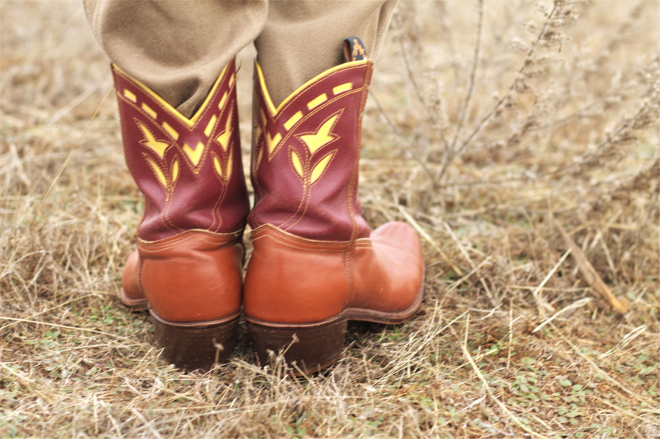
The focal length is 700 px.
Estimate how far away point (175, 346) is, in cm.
58.9
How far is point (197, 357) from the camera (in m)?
0.59
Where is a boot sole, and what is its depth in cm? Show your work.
Location: (317, 336)
Edges: (257, 352), (418, 308)
Span in pixels = √((418 − 257)² + (352 − 308)²) = 167 px
Physical span ≈ 14.1 cm
Depth = focal length × physical span / span in pixels = 700 × 14.1 / 167 = 59.1 cm
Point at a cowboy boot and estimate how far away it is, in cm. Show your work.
Location: (320, 225)
Edges: (323, 368), (346, 41)
Span in pixels = √((346 − 323)² + (368 − 41)²) = 328 px
Physical span ≈ 27.0 cm
Depth = focal length × physical span / span in pixels = 700 × 27.0 / 328 = 57.6 cm
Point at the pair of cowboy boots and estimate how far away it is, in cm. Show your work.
Location: (284, 223)
Edges: (117, 67), (336, 357)
Span in pixels = √((336 − 117)² + (357 − 67)²) = 363 px
Physical span ≈ 29.7 cm
Depth = focal length × physical span / span in pixels = 700 × 29.7 / 363 = 57.3 cm
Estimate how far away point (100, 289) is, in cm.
70.7
